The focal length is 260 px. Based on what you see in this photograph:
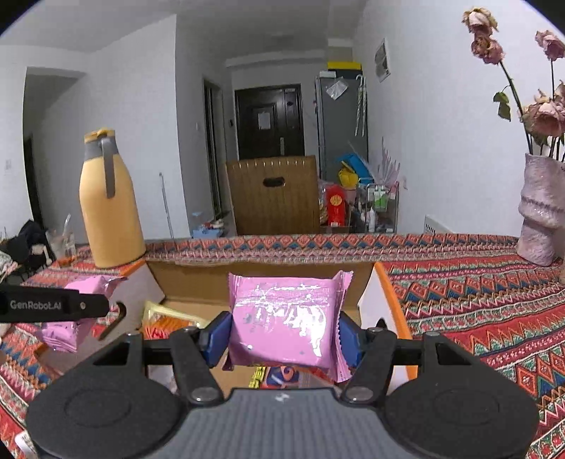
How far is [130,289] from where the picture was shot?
1.002 feet

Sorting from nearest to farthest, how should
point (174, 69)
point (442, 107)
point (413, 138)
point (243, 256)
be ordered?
point (243, 256) → point (442, 107) → point (413, 138) → point (174, 69)

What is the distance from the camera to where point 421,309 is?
0.309 metres

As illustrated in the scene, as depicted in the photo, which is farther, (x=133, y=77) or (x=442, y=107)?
(x=133, y=77)

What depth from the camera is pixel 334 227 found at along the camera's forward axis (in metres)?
1.705

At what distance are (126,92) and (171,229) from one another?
172.5cm

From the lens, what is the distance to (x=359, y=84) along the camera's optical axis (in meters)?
2.375

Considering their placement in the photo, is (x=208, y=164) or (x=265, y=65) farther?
(x=265, y=65)

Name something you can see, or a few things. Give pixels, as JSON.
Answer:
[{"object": "pink vase", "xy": [540, 219]}]

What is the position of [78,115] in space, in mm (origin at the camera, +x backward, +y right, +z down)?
(-2206, -2588, -1759)

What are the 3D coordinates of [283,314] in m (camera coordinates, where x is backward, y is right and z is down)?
(-0.132, 0.000, 0.030)

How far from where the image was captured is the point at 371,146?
2487mm

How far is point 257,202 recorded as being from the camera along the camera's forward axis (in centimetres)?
107.7

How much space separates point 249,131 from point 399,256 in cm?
452.7

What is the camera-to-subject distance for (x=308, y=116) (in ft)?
13.526

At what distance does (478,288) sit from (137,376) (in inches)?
17.54

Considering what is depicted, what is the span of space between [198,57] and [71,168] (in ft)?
7.258

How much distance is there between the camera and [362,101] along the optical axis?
2.451 m
